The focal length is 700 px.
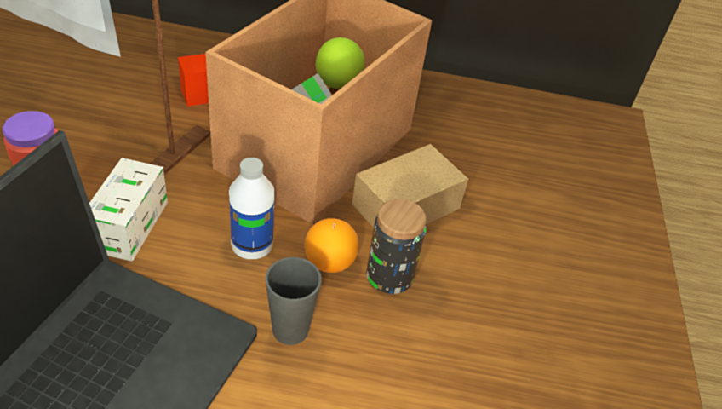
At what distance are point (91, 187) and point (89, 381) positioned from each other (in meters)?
0.348

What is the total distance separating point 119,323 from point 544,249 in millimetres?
627

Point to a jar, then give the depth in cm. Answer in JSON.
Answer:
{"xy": [396, 245], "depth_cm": 91.0}

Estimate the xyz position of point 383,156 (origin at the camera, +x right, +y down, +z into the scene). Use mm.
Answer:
(39, -82, 1197)

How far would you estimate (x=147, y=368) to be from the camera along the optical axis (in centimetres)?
85.4

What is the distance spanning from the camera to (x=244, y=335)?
901mm

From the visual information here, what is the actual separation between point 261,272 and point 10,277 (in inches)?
12.73

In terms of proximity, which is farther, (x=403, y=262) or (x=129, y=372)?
(x=403, y=262)

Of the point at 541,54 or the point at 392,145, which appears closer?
the point at 392,145

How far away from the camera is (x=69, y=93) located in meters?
1.229

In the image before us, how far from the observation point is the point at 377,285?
38.53 inches

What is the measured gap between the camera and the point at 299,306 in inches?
33.08

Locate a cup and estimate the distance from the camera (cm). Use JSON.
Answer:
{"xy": [292, 285], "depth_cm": 90.5}

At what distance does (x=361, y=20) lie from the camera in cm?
116.9

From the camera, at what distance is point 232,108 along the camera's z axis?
1016mm

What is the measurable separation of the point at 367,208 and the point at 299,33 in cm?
32.1

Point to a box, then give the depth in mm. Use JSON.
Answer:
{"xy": [128, 206], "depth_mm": 954}

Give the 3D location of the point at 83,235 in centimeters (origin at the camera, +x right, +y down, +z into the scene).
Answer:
(-35.7, 4.0, 89.9)

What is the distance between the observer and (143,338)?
0.883 metres

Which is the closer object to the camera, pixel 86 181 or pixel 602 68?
pixel 86 181
